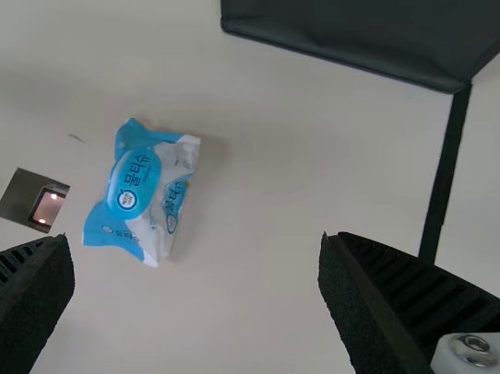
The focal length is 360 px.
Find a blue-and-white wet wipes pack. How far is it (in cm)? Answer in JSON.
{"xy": [136, 216], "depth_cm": 33.3}
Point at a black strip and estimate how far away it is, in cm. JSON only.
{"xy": [444, 180], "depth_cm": 39.5}
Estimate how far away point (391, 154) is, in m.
0.40
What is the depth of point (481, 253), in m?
0.38
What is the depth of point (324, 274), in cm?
11.4
